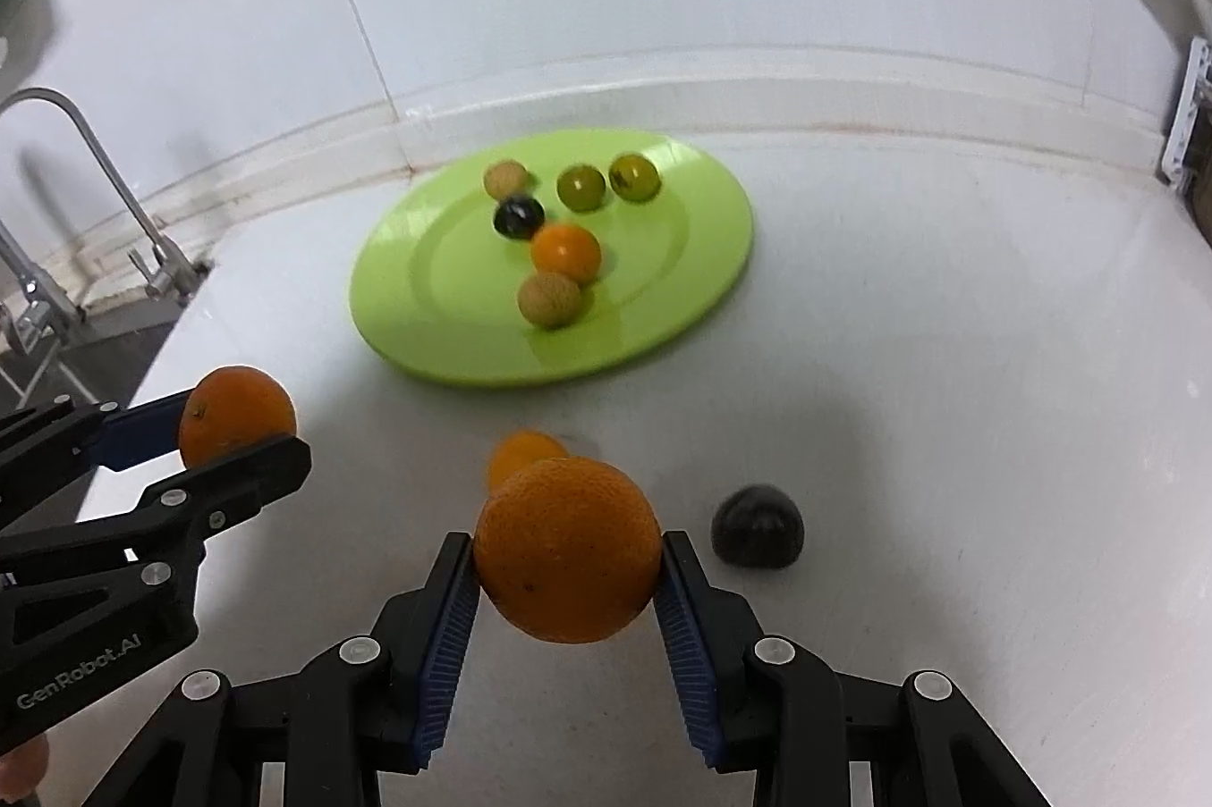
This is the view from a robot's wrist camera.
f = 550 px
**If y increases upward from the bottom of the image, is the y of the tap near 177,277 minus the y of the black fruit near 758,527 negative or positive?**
positive

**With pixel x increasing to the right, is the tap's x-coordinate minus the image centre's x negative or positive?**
negative

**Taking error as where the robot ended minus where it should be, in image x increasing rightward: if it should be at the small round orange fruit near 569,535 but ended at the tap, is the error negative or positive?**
negative

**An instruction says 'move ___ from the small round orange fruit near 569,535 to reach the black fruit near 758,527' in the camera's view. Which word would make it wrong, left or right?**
left

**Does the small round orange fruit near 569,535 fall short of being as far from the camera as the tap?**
yes

